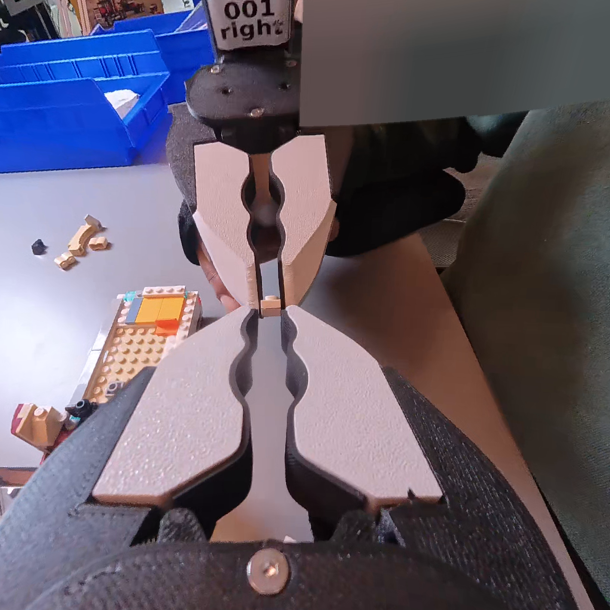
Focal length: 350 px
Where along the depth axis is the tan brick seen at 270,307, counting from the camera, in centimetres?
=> 14cm.
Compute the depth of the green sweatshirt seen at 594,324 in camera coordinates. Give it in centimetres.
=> 18cm.
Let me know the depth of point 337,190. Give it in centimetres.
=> 16cm.
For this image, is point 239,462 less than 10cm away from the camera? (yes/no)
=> Yes.
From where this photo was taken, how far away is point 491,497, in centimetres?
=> 6cm.
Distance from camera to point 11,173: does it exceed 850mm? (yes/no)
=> No.
